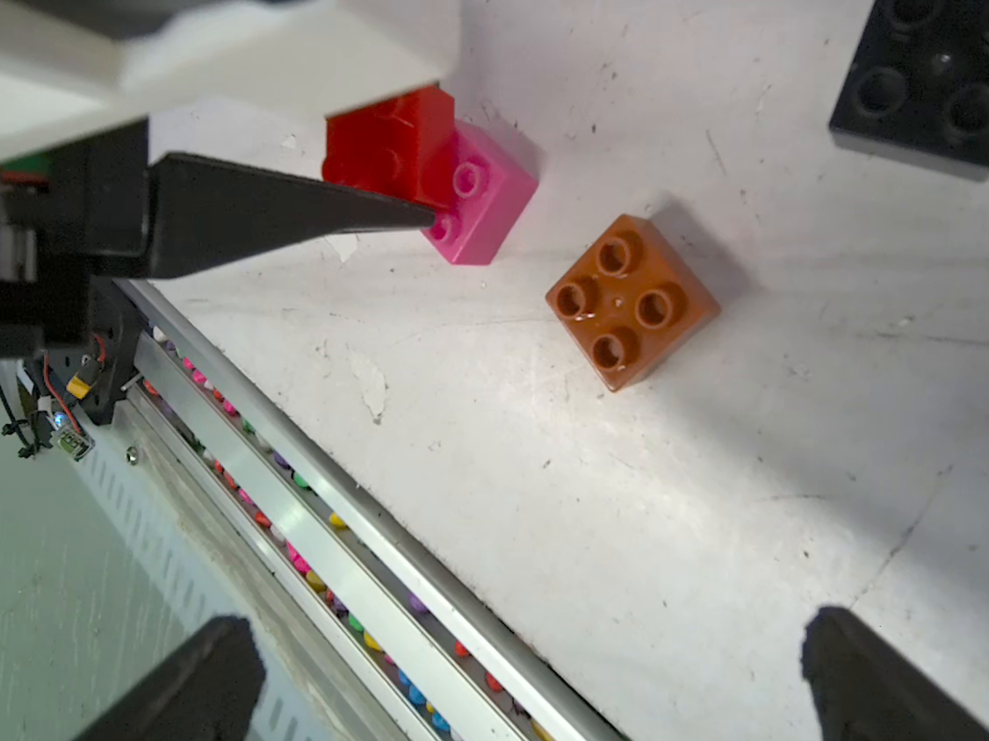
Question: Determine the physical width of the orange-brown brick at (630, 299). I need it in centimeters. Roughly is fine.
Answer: 3 centimeters

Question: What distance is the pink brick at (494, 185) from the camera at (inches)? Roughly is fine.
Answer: 7 inches

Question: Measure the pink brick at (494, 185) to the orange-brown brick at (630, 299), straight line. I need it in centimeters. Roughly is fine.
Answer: 5 centimeters

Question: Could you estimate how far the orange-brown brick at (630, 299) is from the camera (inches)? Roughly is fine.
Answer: 6 inches

